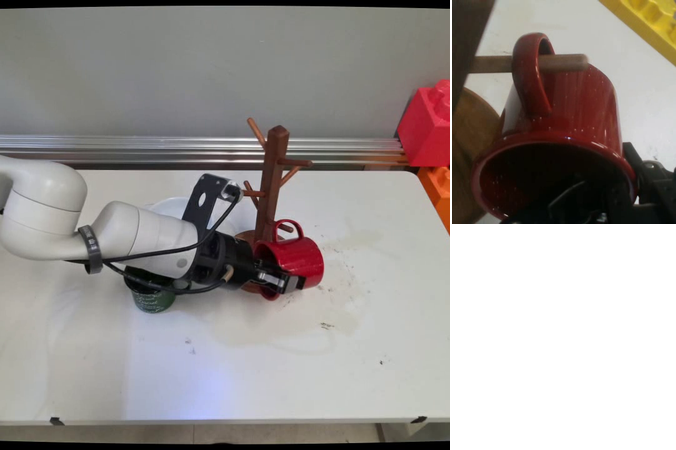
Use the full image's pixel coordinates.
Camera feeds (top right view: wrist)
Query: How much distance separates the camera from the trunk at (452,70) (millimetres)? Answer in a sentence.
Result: From where the picture was taken, the trunk at (452,70) is about 147 millimetres away.
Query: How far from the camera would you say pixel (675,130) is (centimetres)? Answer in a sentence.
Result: The z-distance from the camera to pixel (675,130) is 44.4 centimetres.
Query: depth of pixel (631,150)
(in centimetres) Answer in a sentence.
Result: The estimated depth of pixel (631,150) from the camera is 16.3 centimetres.
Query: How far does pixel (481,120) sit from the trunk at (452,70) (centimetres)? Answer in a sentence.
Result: The actual distance between the trunk at (452,70) and pixel (481,120) is close to 14.3 centimetres.
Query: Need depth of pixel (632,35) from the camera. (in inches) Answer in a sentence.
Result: From the lens, pixel (632,35) is about 21.6 inches away.
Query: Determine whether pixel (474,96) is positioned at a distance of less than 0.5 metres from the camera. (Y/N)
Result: Y.
